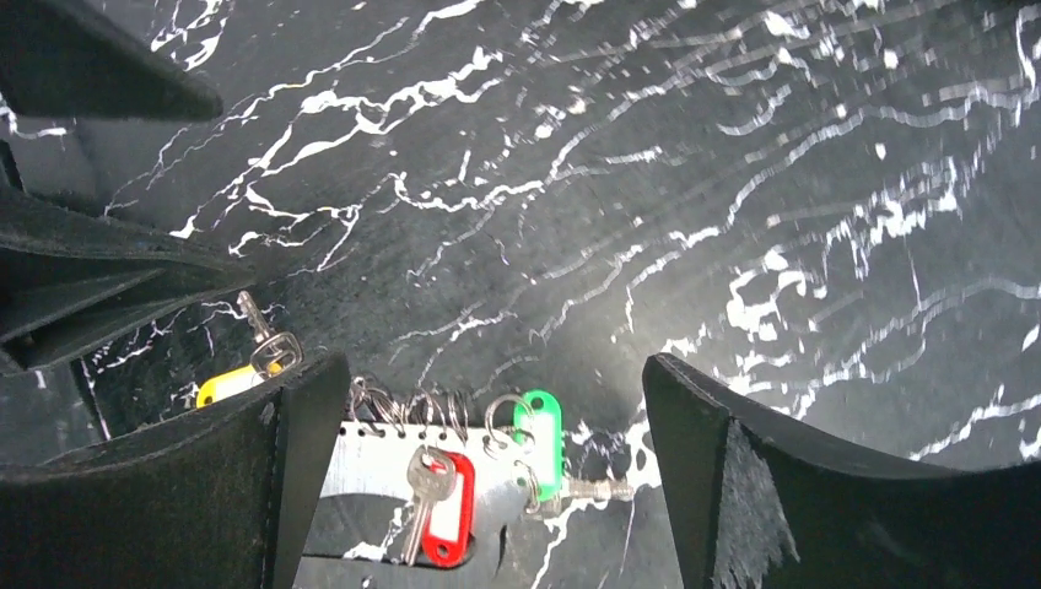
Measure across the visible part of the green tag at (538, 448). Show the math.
Real span ≈ 5.0 cm
Edge pixels: (536, 389), (541, 499)
Span in the image = √((541 - 536)² + (499 - 389)²) = 110 px
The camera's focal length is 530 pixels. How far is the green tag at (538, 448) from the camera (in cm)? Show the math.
Depth = focal length × real span / span in the image = 530 × 5.0 / 110 = 24.1 cm
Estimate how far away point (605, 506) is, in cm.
23.9
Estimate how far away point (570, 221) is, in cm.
26.6
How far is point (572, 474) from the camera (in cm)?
24.3
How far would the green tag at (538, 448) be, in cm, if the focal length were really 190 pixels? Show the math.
Depth = focal length × real span / span in the image = 190 × 5.0 / 110 = 8.6 cm
